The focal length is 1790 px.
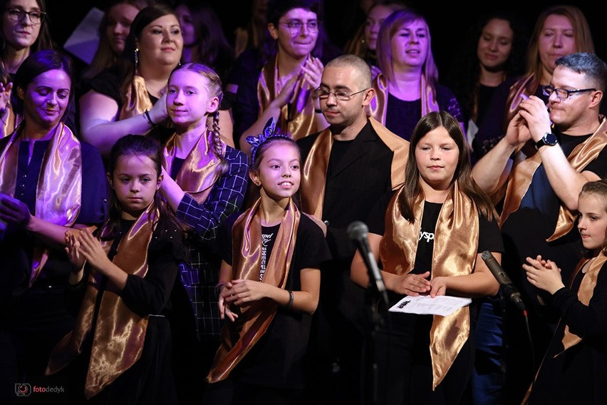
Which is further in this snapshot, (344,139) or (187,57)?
(187,57)

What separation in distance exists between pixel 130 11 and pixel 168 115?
212 cm

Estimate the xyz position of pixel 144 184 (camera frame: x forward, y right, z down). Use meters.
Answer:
(8.09, -0.72, -0.08)

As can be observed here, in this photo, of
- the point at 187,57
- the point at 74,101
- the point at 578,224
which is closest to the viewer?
the point at 578,224

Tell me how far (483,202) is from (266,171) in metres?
0.99

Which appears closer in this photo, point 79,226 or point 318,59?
point 79,226

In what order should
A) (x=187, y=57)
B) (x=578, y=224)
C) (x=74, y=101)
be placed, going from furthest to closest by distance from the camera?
(x=187, y=57) > (x=74, y=101) > (x=578, y=224)

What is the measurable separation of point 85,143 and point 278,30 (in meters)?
1.94

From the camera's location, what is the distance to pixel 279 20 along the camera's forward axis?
10.4 metres

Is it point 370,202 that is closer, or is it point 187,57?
point 370,202

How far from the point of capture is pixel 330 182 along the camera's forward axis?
9102mm

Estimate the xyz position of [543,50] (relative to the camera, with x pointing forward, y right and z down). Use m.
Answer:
(10.05, 1.35, -0.85)

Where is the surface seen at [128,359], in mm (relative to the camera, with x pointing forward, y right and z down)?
(7754, -757, 677)

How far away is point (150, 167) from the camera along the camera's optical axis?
8109 mm

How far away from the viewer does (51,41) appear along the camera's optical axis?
1003 centimetres

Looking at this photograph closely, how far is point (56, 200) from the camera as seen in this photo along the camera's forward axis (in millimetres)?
8477

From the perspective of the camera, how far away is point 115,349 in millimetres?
7777

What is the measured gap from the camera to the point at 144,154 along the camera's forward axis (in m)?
8.13

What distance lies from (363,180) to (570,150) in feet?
3.45

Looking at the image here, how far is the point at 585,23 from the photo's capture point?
406 inches

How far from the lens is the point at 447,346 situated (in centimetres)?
743

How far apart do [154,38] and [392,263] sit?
95.2 inches

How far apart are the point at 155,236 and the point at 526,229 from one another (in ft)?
5.97
